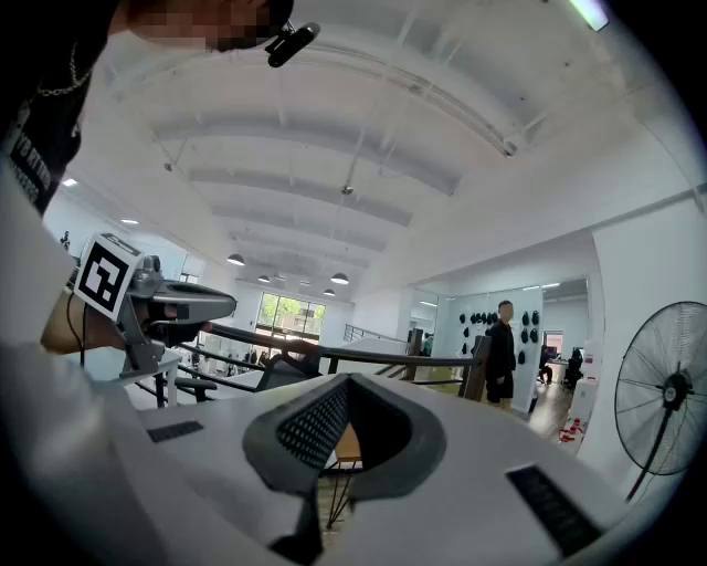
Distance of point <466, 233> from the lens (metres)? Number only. 2.00
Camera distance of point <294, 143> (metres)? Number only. 2.06
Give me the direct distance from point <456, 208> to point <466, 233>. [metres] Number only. 0.56
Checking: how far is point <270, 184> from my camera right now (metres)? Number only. 3.01
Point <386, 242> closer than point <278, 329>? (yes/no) Yes
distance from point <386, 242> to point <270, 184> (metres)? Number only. 3.41
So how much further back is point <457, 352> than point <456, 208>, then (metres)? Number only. 1.46
